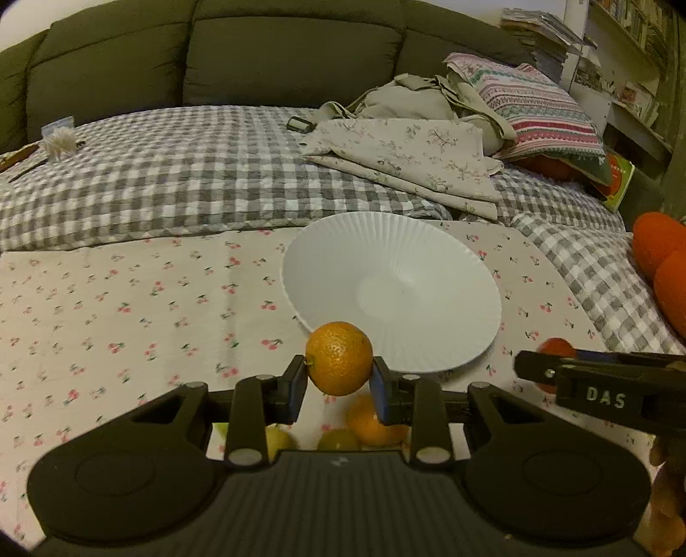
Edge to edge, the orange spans 3.2 centimetres.
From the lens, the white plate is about 26.7 centimetres away.
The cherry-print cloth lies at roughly 27.1 centimetres from the camera.
